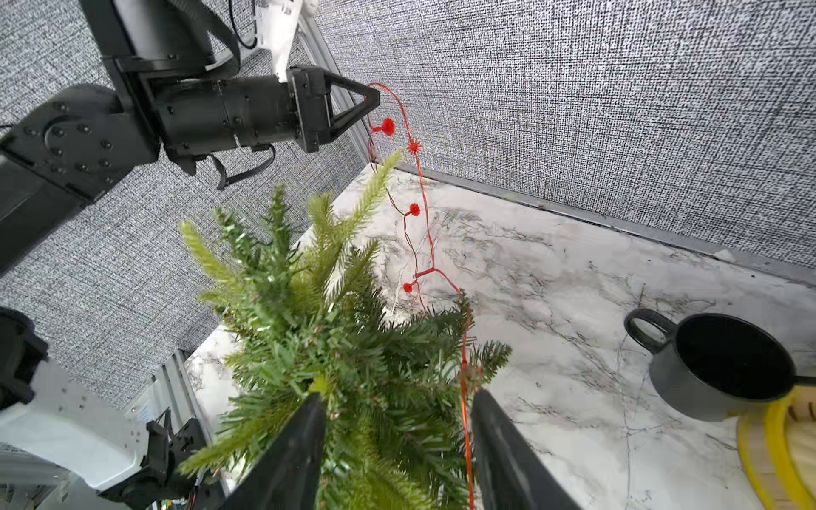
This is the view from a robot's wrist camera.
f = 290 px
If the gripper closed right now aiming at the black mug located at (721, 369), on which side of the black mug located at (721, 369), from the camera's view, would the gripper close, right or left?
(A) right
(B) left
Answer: (B)
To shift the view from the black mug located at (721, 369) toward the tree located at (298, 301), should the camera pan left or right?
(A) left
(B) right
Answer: (A)
